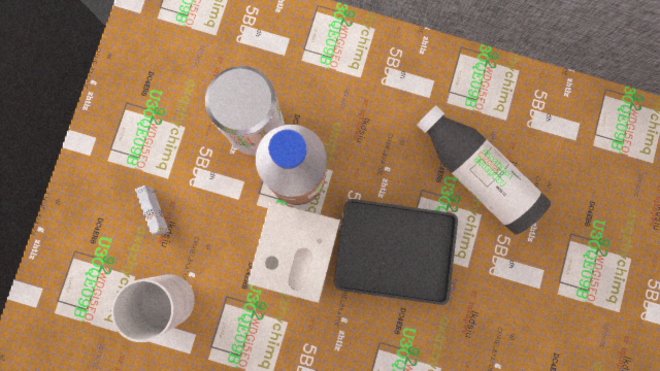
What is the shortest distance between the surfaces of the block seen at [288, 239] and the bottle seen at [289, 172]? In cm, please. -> 0.7 centimetres.
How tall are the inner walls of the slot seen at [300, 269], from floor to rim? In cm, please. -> 0.6 centimetres.
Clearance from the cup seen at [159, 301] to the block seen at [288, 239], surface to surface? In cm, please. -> 7.1 centimetres.
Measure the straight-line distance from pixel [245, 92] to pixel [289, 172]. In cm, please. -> 9.9 centimetres.
